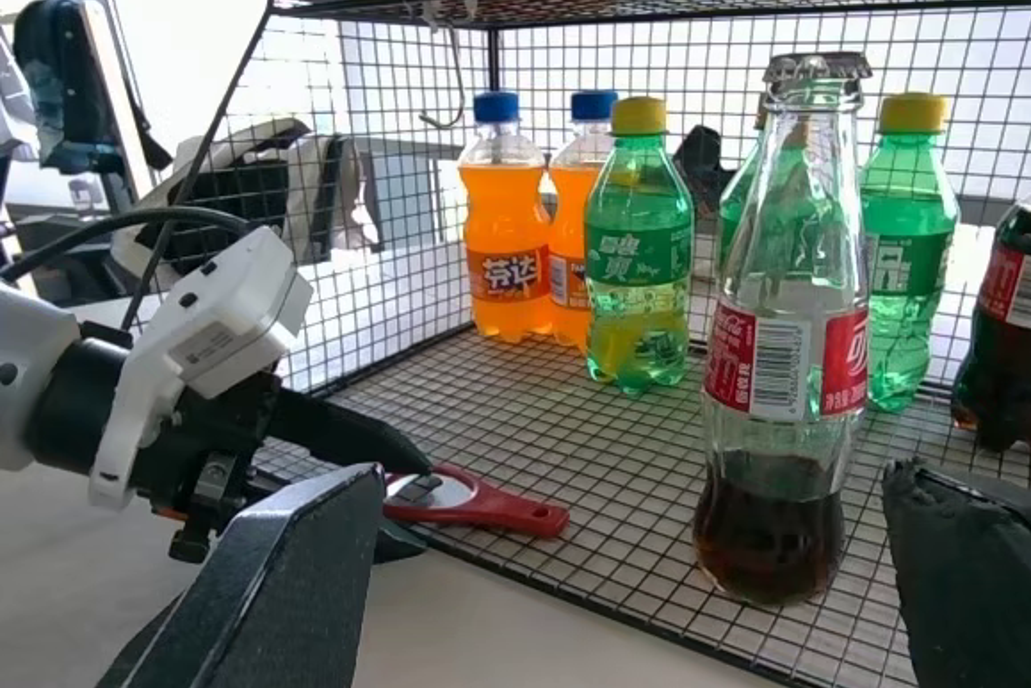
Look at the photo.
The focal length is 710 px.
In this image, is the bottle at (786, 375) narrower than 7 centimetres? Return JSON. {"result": true}
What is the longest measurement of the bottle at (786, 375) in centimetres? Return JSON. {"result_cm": 17.7}
